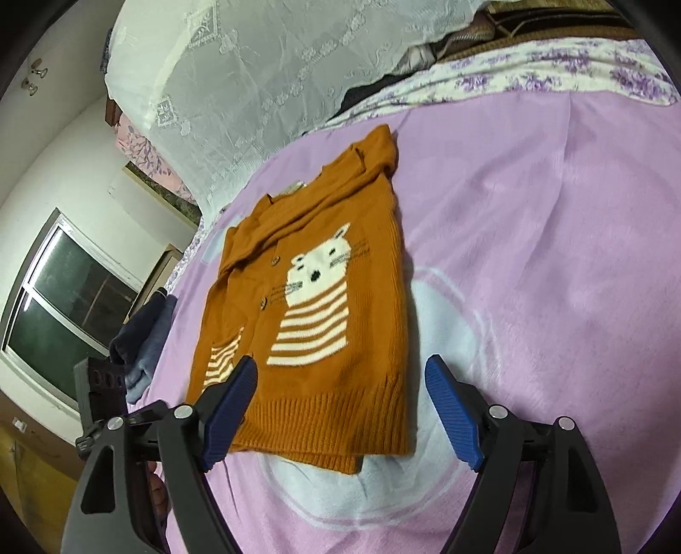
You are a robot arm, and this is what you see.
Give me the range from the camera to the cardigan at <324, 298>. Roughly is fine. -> approx. 0.20 metres
